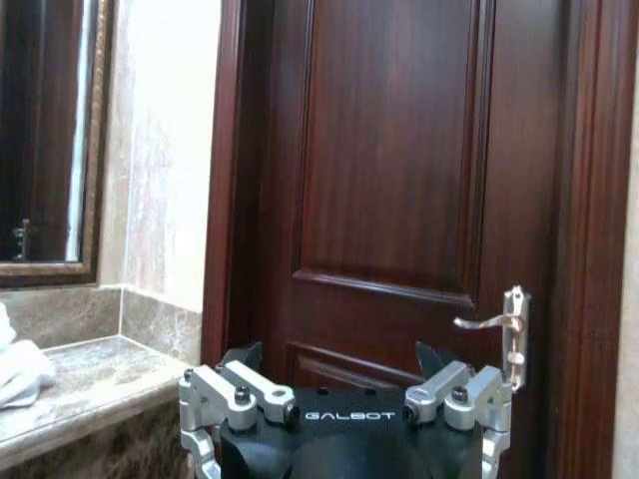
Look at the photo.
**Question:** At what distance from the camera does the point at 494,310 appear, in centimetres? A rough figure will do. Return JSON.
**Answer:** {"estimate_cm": 62}

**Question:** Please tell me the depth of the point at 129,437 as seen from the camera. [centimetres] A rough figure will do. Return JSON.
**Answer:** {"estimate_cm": 71}

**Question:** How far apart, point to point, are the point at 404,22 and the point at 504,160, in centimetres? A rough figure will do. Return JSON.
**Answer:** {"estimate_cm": 32}

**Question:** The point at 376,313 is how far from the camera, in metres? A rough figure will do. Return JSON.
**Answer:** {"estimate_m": 0.74}

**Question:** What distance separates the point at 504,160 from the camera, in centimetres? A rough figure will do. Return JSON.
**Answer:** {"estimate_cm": 62}

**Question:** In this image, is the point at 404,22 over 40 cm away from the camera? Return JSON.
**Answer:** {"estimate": true}

